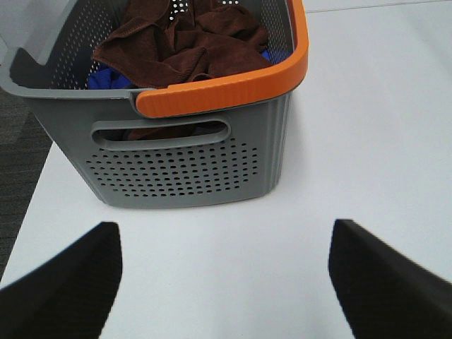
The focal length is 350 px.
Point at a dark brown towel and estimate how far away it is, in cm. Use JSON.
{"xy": [214, 40], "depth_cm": 47.9}
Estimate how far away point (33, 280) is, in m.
0.080
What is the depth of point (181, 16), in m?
0.565
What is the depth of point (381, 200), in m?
0.408
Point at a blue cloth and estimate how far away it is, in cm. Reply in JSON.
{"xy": [107, 78], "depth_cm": 46.0}
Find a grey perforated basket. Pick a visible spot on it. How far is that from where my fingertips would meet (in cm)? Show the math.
Where the fingertips would meet: at (224, 245), depth ≈ 12.1 cm
Grey perforated basket: at (231, 164), depth ≈ 35.4 cm
Ahead = object depth - fingertip depth = 35.4 - 12.1 = 23.3 cm
Right of the fingertips ≈ 0.7 cm
Down from the fingertips ≈ -2.1 cm
Total distance = √(ahead² + right² + down²) = √(23.3² + 0.7² + (-2.1)²) = 23.4 cm
